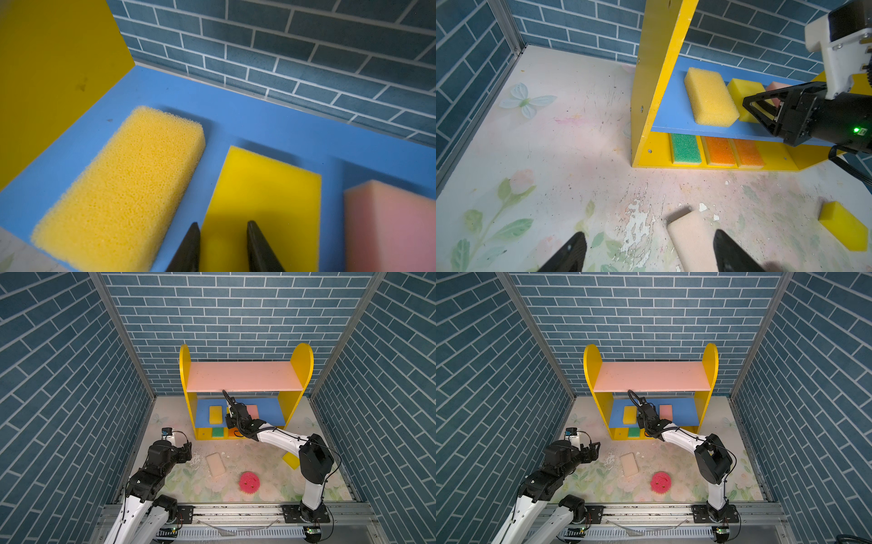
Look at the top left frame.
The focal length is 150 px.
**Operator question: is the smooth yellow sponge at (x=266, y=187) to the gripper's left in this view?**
no

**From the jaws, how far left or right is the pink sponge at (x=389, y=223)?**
10.7cm to the right

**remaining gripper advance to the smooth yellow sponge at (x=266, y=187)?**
~1.8cm

